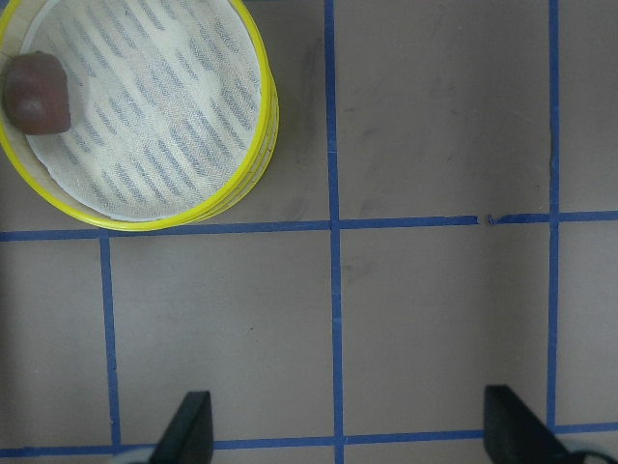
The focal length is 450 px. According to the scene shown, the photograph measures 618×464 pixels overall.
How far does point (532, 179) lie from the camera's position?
0.477 m

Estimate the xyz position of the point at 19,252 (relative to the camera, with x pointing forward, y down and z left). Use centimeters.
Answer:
(47.0, 2.5, 31.2)

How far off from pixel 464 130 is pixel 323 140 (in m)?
0.149

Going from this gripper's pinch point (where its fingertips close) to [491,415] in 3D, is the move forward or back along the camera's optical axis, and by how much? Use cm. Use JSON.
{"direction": "back", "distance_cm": 2.1}

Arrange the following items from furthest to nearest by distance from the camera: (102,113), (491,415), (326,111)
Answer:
(326,111) > (102,113) > (491,415)

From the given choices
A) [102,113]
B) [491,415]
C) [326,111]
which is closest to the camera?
[491,415]

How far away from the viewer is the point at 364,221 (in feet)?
1.562

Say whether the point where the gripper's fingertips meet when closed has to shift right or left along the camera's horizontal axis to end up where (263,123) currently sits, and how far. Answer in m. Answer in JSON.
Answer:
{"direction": "left", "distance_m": 0.051}

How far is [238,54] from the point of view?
1.226ft

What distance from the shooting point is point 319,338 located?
484 millimetres

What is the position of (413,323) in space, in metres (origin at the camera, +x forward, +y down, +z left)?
(0.486, 0.102, -0.108)

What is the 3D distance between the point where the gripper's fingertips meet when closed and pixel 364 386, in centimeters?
35.1

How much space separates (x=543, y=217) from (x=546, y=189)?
2.9cm

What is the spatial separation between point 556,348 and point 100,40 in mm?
546

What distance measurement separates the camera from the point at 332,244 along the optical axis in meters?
0.477

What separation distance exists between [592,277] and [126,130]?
1.627 feet

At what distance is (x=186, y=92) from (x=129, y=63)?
0.173ft

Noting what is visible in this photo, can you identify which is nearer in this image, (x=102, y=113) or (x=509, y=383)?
(x=102, y=113)

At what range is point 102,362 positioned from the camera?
48.1cm

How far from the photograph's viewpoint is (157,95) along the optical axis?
0.377m

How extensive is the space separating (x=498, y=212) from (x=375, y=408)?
0.829ft

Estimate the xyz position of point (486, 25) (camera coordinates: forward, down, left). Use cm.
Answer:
(46.4, -21.2, -17.8)

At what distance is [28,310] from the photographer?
0.474 metres

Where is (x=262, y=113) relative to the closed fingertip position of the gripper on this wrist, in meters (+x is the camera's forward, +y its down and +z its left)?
(0.183, -0.149, 0.051)

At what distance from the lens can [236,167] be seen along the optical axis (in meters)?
0.381

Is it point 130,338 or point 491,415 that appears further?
point 130,338

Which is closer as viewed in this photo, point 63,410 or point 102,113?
point 102,113
